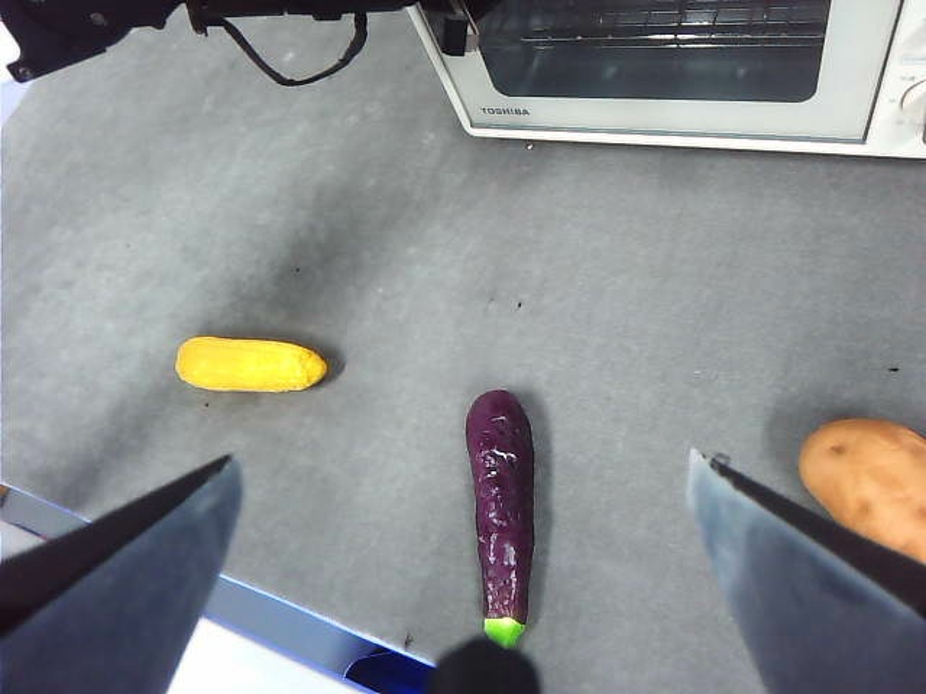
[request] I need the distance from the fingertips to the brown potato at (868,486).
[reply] roughly 287 millimeters
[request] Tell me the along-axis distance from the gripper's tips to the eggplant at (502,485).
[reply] roughly 236 millimeters
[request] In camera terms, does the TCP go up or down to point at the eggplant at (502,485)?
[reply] down
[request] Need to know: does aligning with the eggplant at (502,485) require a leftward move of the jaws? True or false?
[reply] false
